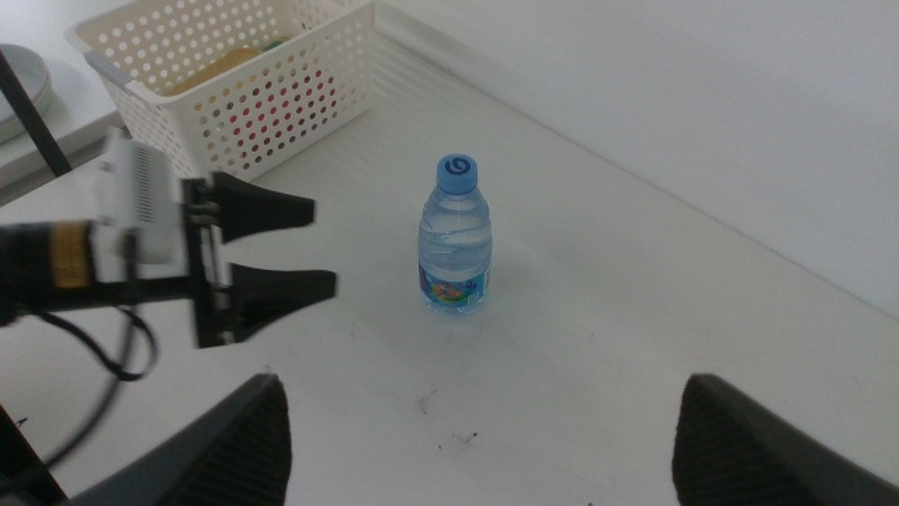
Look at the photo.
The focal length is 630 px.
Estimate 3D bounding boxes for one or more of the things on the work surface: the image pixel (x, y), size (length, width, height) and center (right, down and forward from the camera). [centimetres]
clear plastic water bottle: [454, 229], [5.9, 3.6, 17.2], [0.5, 0.0, 52.9] cm

